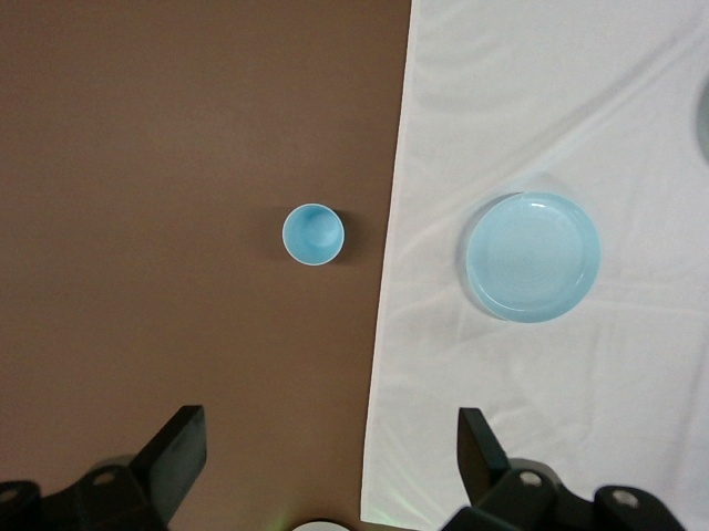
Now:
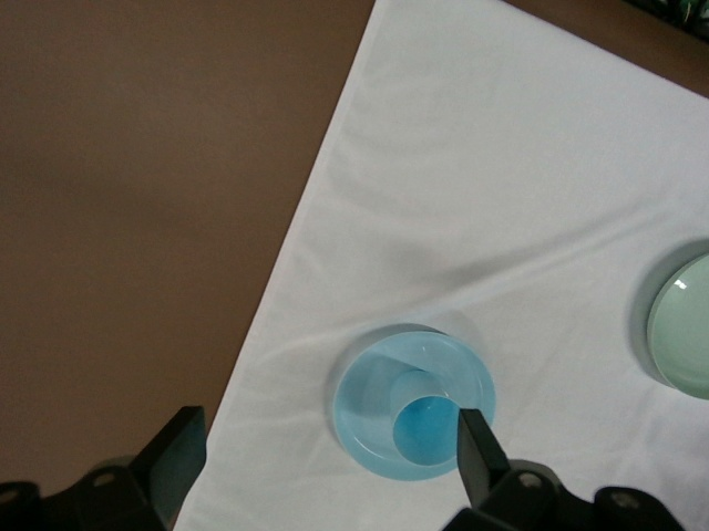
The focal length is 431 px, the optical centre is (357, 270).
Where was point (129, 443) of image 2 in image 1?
[320, 347]
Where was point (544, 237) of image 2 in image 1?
[599, 90]
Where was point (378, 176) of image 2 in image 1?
[452, 85]
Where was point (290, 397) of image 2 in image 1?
[431, 279]
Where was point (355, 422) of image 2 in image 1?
[487, 285]
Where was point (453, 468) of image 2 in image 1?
[579, 301]
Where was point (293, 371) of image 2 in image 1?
[427, 257]
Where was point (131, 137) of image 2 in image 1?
[269, 114]
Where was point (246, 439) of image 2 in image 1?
[406, 322]
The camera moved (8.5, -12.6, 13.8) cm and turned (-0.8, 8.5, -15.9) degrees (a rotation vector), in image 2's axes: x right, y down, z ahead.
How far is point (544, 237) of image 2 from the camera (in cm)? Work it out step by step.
In image 1: (599, 90)
Lens distortion: small
With the camera's turn undone = (599, 90) rotated by (0.8, -8.5, 15.9) degrees = (559, 156)
Parallax in y = 156 - 237 = -81 px
Pixels from centre = 156 - 270 = -114 px
Depth = (focal length * move down - pixels from centre * move ahead) / parallax = (431 * (-12.6) - (-114) * 13.8) / (-81) = (-5430.6 - (-1573.2)) / (-81) = -3857.4 / (-81) = 47.6 cm
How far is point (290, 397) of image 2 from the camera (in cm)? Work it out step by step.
In image 1: (431, 279)
Lens distortion: small
With the camera's turn undone = (431, 279) rotated by (0.8, -8.5, 15.9) degrees = (363, 284)
Parallax in y = 284 - 397 = -113 px
Pixels from centre = 284 - 270 = 14 px
Depth = (focal length * move down - pixels from centre * move ahead) / parallax = (431 * (-12.6) - 14 * 13.8) / (-113) = (-5430.6 - 193.2) / (-113) = -5623.8 / (-113) = 49.8 cm
